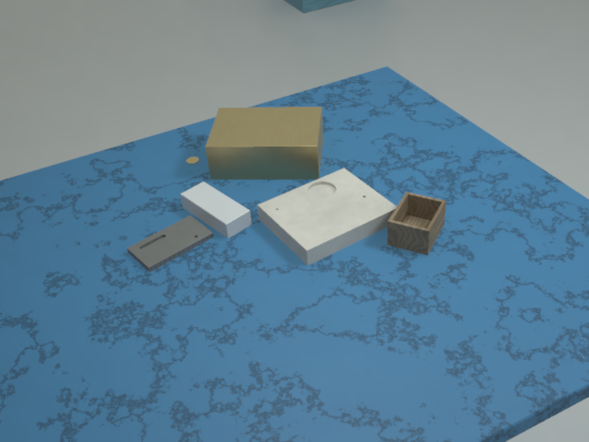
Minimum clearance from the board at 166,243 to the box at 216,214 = 1.1 cm
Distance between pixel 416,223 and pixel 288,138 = 28.5 cm
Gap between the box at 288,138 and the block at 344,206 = 3.5 cm
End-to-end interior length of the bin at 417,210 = 7.5 cm
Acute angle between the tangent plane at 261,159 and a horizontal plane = 90°
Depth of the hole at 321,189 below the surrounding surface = 0.6 cm
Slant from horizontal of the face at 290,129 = 0°
